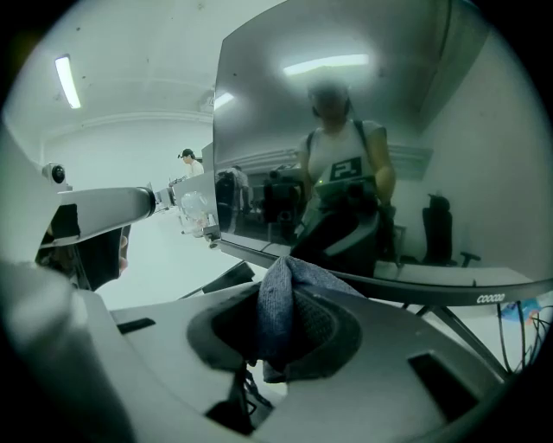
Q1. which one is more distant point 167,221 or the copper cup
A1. not in the image

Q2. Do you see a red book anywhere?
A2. no

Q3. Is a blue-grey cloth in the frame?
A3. yes

